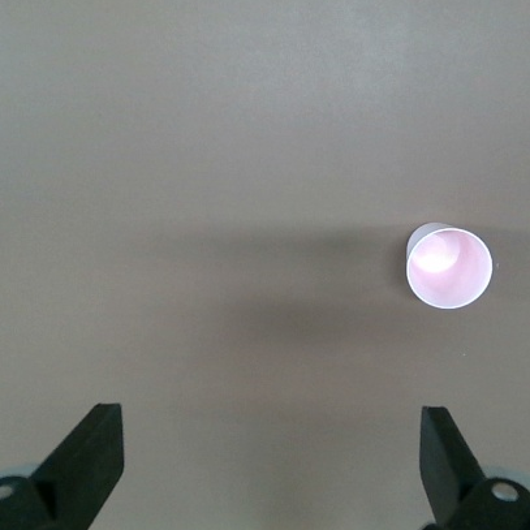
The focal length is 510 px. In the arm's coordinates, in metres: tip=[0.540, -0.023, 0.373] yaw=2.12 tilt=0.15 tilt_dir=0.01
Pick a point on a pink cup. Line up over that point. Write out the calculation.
Pink cup: at (448, 259)
Spot straight below the gripper: (323, 208)
Error right in the image ≈ 0.131 m
Error up in the image ≈ -0.056 m
Image right, in the arm's axes = (cos(yaw), sin(yaw)) = (cos(2.12), sin(2.12)) = (-0.522, 0.853)
Image up, in the arm's axes = (-sin(yaw), cos(yaw)) = (-0.853, -0.522)
Move = error right × image right + error up × image up = 0.131 × (-0.522, 0.853) + (-0.056) × (-0.853, -0.522) = (-0.021, 0.141) m
Goal = tip + move = (0.540, -0.023) + (-0.021, 0.141) = (0.519, 0.118) m
Length of the move = √((-0.021)² + 0.141²) = 0.143 m
Already lined up (within 0.02 m)? 0.143 ≥ 0.02, so no
